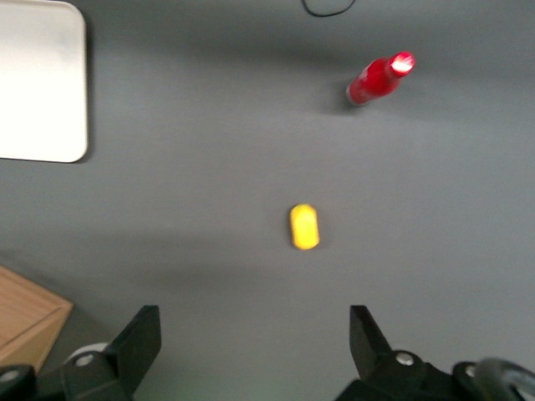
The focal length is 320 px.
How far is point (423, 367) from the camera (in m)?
0.090
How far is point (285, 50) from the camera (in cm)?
55.3
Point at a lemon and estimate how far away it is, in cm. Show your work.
Location: (304, 226)
Edges: (301, 203), (306, 249)
Apparent size = sqrt((306 - 301)^2 + (249 - 203)^2) = 46 px
Real size ≈ 8.2 cm
Depth = focal length * real size / apparent size = 320 * 8.2 / 46 = 57.0 cm
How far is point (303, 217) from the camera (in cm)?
55.4
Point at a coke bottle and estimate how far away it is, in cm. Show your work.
Location: (378, 81)
Edges: (368, 65), (394, 90)
Apparent size = sqrt((394 - 368)^2 + (90 - 65)^2) = 36 px
Real size ≈ 5.1 cm
Depth = focal length * real size / apparent size = 320 * 5.1 / 36 = 45.3 cm
